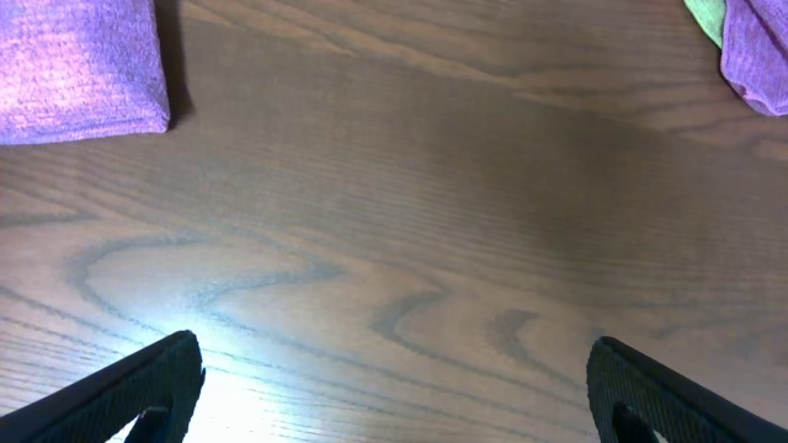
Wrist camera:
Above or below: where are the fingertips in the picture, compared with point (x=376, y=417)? Above
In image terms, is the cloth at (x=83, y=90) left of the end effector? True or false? True
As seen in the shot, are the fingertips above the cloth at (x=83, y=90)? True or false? False
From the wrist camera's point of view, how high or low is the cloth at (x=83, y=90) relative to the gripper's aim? Up: 3.9 centimetres
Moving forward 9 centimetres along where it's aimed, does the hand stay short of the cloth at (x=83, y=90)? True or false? True
